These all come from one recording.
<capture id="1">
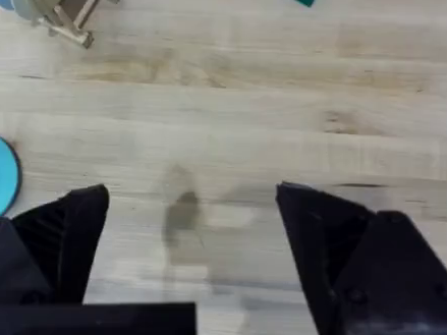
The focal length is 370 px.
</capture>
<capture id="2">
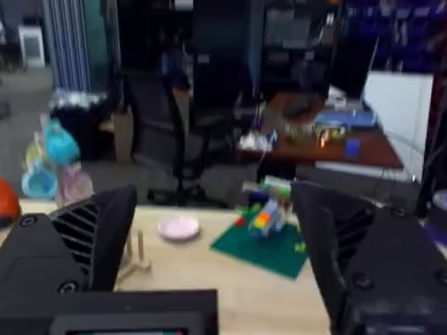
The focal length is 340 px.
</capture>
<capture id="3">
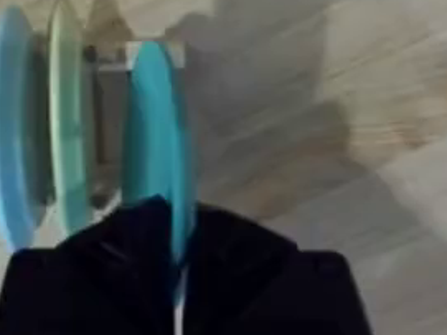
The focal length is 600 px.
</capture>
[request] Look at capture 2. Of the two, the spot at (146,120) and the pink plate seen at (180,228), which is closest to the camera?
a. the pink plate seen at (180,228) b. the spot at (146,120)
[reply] a
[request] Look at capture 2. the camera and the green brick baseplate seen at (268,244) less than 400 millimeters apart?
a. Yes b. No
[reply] b
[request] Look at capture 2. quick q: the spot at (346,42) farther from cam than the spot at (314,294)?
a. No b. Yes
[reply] b
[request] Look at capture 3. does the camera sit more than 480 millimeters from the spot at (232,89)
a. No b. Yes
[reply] a
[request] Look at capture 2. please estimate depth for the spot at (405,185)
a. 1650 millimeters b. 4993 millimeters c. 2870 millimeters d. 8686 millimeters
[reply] c
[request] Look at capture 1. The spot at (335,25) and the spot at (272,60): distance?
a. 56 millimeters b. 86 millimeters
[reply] b
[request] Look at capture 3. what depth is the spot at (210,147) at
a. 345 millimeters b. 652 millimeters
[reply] a
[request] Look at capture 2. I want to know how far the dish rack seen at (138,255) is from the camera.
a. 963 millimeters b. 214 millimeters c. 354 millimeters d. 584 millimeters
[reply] d
